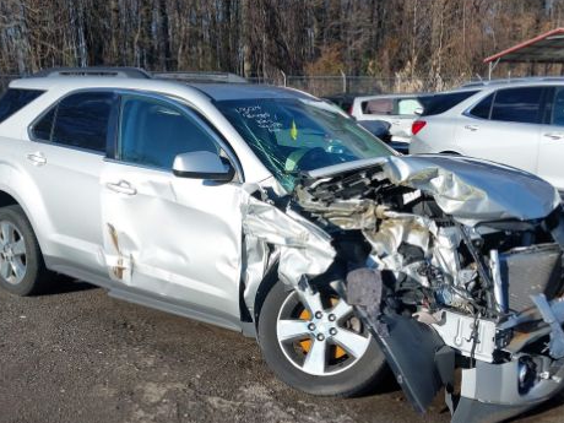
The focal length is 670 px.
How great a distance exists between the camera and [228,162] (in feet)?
13.7

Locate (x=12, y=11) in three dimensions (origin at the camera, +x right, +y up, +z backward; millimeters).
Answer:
(-9371, 6950, -23272)

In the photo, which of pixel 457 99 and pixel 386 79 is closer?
pixel 457 99

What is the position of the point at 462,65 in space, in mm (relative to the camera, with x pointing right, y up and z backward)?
(7733, 6232, -29332)

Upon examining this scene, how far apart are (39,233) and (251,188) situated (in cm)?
219

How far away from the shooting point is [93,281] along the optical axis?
495 centimetres

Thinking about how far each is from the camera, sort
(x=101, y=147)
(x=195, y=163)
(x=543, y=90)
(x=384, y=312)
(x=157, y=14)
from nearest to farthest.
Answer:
(x=384, y=312), (x=195, y=163), (x=101, y=147), (x=543, y=90), (x=157, y=14)

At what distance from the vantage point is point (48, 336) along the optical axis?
478 centimetres

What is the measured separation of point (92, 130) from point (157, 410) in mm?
2277

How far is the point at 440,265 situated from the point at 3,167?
12.5 feet

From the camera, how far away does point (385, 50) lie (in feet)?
107

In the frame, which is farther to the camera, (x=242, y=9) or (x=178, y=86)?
(x=242, y=9)

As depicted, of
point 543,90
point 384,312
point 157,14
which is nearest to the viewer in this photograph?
point 384,312

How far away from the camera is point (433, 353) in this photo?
3.27m

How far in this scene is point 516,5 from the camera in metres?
32.3

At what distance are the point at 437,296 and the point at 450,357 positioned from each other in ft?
1.00

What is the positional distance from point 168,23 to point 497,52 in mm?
14299

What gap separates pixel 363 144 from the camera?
499 cm

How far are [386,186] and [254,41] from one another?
2660 cm

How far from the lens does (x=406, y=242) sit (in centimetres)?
343

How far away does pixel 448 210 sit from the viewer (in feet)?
11.2

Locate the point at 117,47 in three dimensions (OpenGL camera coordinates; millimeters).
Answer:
(-6610, 6570, -26872)

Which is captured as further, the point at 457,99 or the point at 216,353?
the point at 457,99
